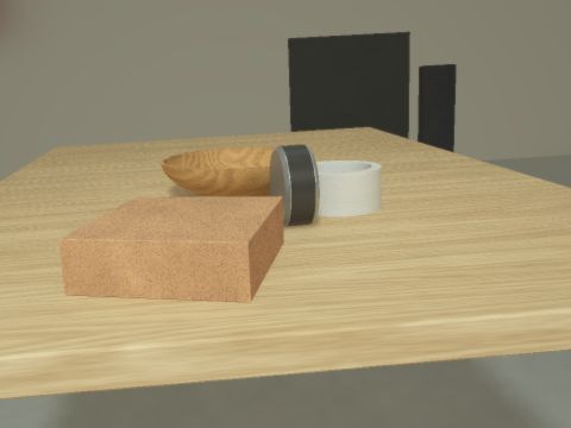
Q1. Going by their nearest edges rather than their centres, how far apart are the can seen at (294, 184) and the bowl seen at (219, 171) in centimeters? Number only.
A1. 4

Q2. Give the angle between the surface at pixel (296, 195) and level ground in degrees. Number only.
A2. 87

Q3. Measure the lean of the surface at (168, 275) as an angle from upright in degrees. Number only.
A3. 0

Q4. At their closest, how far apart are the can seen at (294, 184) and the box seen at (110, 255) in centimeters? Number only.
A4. 3

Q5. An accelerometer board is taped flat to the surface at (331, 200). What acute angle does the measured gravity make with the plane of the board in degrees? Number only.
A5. 0

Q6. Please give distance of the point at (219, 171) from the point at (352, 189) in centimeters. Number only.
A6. 15

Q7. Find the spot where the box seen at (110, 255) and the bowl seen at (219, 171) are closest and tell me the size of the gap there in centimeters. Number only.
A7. 12

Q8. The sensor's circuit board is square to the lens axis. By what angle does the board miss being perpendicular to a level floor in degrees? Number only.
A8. 14

